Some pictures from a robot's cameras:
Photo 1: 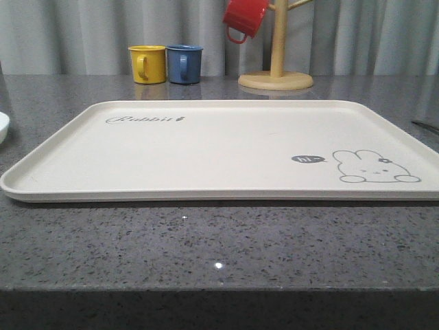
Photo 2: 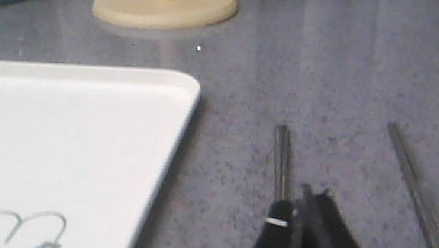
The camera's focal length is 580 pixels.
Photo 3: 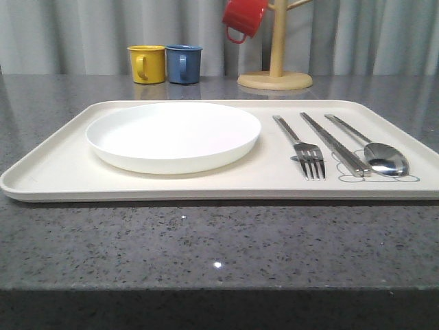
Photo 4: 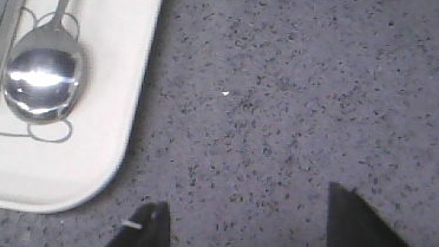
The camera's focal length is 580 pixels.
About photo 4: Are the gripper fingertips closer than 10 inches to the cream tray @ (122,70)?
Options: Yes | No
Yes

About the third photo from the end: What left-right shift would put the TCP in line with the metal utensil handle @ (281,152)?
Left: 0.5 inches

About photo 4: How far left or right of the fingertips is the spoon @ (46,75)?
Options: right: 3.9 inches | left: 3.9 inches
left: 3.9 inches

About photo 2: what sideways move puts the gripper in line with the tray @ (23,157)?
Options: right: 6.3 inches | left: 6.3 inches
left: 6.3 inches

